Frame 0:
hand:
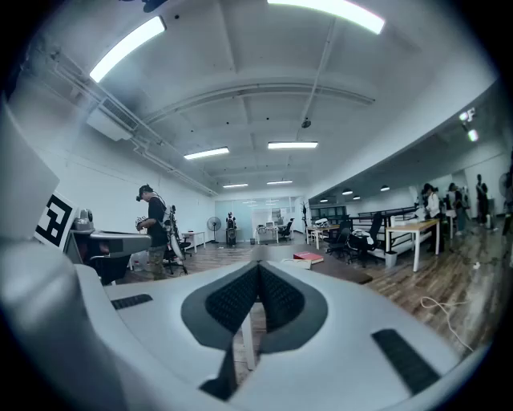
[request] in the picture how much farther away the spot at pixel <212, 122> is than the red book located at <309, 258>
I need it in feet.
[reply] 5.6 feet, approximately.
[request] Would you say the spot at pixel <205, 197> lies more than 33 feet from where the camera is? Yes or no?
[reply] No
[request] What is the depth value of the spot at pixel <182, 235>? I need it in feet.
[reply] It's 13.0 feet away.
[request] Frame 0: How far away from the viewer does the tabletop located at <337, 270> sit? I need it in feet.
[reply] 2.2 feet from the camera.
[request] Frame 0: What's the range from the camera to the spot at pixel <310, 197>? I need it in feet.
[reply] Somewhere near 18.6 feet.
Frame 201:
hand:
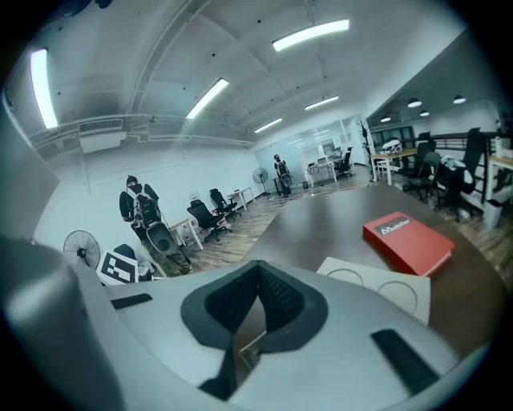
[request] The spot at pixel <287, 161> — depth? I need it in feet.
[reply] 17.2 feet or so.
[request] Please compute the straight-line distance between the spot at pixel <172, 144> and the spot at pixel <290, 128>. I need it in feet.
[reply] I'd say 15.0 feet.
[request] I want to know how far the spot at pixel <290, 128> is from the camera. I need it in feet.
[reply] I'd say 15.4 feet.
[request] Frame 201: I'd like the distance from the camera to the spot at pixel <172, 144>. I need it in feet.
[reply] Roughly 9.5 feet.
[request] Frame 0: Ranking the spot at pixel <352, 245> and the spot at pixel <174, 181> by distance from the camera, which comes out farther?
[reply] The spot at pixel <174, 181> is more distant.
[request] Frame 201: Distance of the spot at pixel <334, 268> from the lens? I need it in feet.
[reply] That's 0.7 feet.
